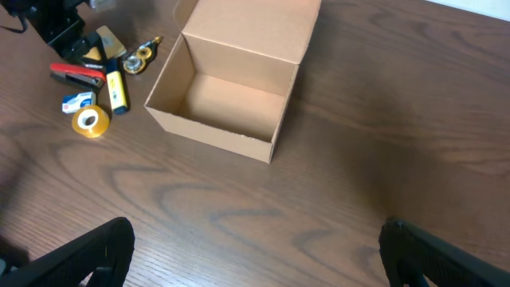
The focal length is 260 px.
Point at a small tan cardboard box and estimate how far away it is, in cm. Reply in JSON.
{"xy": [217, 103], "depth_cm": 47.3}
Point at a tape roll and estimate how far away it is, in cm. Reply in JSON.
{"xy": [91, 119], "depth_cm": 45.8}
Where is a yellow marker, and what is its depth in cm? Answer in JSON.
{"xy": [114, 78], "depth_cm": 47.4}
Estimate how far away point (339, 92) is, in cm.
47.9
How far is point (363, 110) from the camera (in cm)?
46.7
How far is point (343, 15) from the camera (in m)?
0.538
